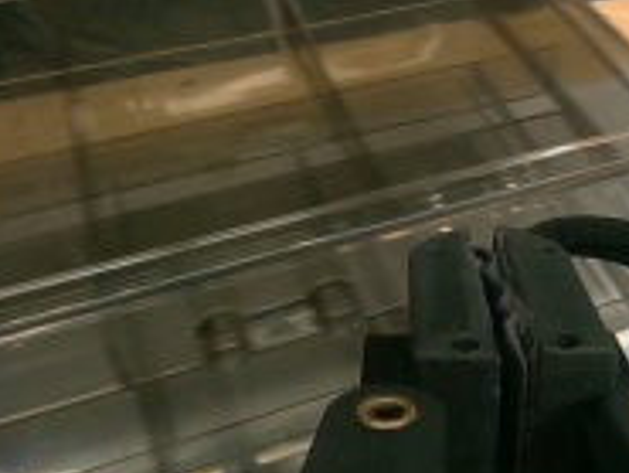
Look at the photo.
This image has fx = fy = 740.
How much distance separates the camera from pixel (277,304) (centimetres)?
16.7
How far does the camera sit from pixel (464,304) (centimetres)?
8.7
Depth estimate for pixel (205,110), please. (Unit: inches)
10.5
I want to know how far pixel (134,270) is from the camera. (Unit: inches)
6.2
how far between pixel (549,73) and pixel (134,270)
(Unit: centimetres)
14.6
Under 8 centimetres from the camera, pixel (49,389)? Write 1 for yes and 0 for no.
0
